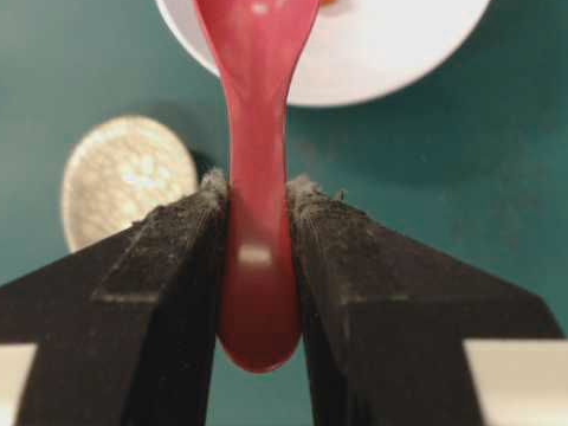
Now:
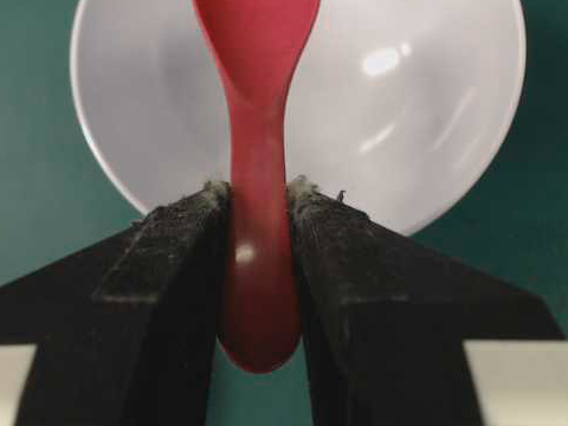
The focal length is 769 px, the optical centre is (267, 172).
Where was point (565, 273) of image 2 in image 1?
[509, 159]
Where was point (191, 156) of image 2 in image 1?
hidden
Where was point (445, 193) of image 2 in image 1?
[417, 71]
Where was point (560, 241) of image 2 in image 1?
[508, 134]
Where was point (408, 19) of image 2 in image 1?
out of view
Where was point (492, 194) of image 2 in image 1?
[461, 93]
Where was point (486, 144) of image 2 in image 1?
[453, 38]
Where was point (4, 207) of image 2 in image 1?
[72, 65]
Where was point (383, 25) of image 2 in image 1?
out of view
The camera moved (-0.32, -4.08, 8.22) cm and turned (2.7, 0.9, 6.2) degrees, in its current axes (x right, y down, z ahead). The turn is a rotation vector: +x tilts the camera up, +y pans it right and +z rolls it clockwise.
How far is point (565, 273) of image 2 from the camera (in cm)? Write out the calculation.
Match in image 1: (509, 159)
Lens distortion: small
Without the rotation = (509, 159) rotated by (-2.7, -0.9, -6.2) degrees = (495, 170)
Parallax in y = 170 − 273 = -103 px
Pixels from centre = 170 − 172 = -2 px
Depth = (focal length × move down − pixels from centre × move ahead) ÷ parallax = (769 × (-4.08) − (-2) × 8.22) ÷ (-103) = (-3137.52 − (-16.44)) ÷ (-103) = -3121.08 ÷ (-103) = 30.3 cm
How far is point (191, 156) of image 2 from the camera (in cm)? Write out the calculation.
Match in image 1: hidden, so can't triangulate
Depth ≈ 29.4 cm
